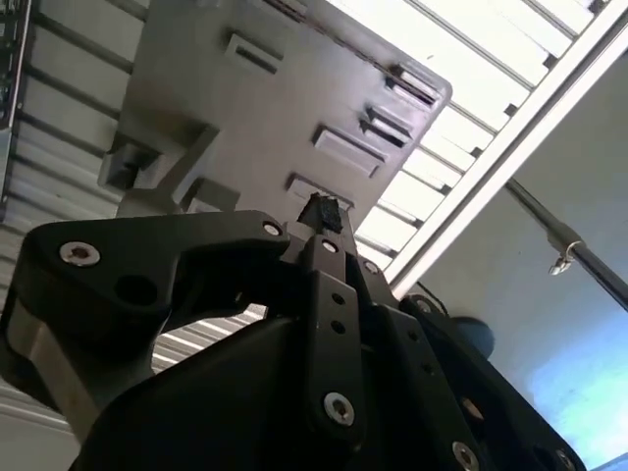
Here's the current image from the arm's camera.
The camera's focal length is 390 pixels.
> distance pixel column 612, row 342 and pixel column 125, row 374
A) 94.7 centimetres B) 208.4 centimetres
B) 208.4 centimetres
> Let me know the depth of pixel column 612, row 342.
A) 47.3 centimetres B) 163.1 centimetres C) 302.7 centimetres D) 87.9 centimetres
B) 163.1 centimetres
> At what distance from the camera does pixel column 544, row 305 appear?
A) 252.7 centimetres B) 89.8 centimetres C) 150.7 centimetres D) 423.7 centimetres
C) 150.7 centimetres
